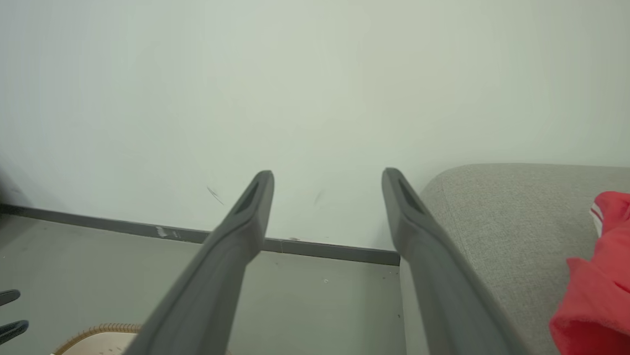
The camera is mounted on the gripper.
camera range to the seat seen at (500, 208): 0.31 m
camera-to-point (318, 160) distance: 0.54 m
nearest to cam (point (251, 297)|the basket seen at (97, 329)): The basket seen at (97, 329)
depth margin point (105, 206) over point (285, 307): 0.17 m
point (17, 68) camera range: 0.56 m
